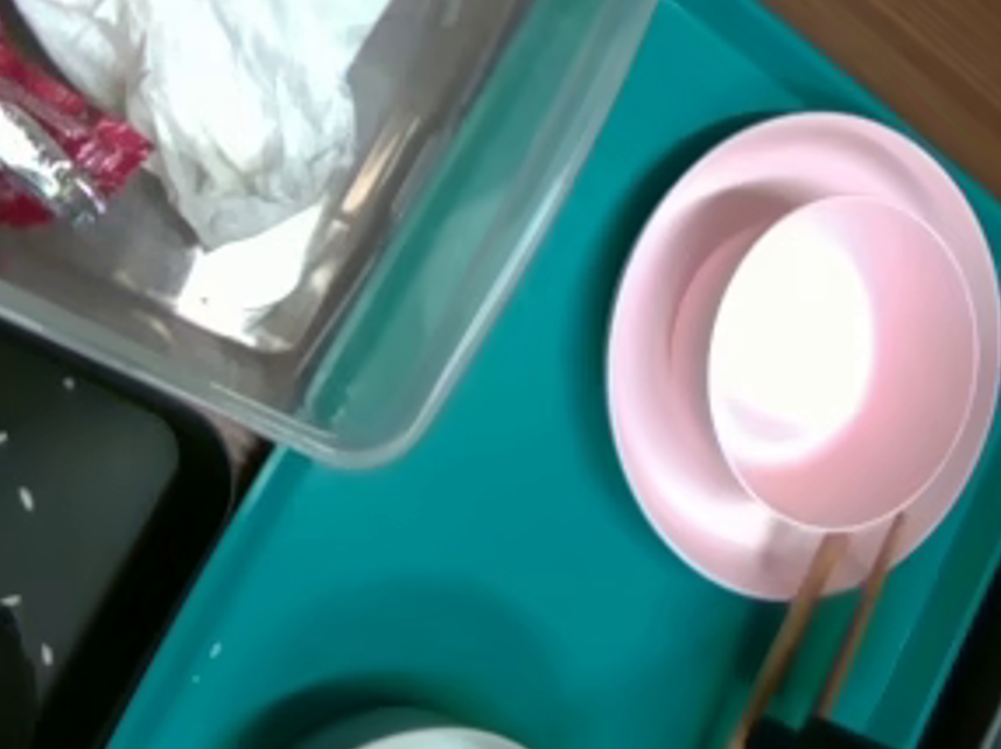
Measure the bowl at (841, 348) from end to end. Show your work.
Real size ≈ 13.1 cm
Edge pixels: (843, 197), (843, 530)
Size in pixels = 530 − 197 = 333 px
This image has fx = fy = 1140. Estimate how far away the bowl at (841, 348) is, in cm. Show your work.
Distance from the camera = focal length × real size / size in pixels = 1140 × 13.1 / 333 = 44.8 cm
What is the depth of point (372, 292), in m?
0.364
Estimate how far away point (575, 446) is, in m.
0.416
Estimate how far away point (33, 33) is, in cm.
31.2
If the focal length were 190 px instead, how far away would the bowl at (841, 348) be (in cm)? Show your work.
Distance from the camera = focal length × real size / size in pixels = 190 × 13.1 / 333 = 7.5 cm
